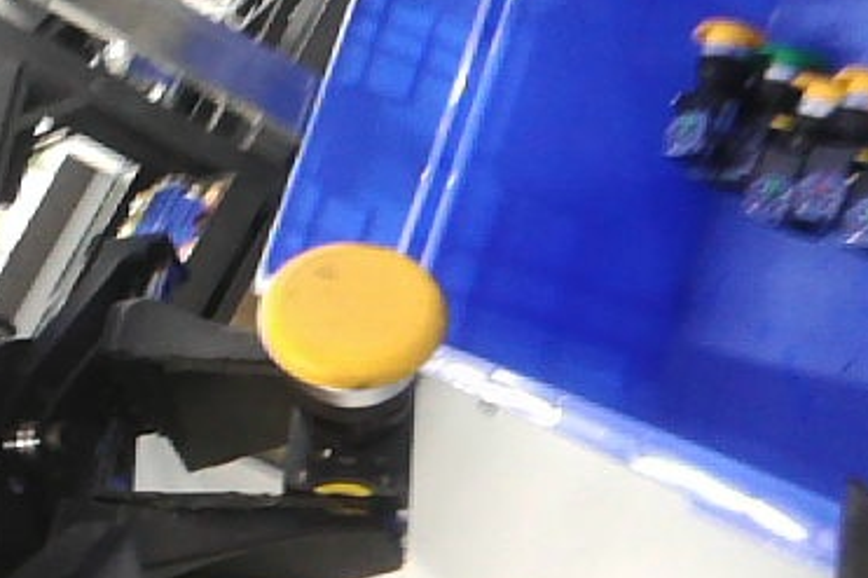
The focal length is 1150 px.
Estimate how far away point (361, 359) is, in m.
0.229
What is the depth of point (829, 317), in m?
0.564
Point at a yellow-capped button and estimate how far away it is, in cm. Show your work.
Location: (349, 314)
Opposite edges: (260, 317), (445, 317)
Apparent size = 445 - 260 = 185 px
Actual size ≈ 3.8 cm
Distance from the camera = focal length × actual size / apparent size = 1150 × 3.8 / 185 = 23.6 cm
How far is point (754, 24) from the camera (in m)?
0.691
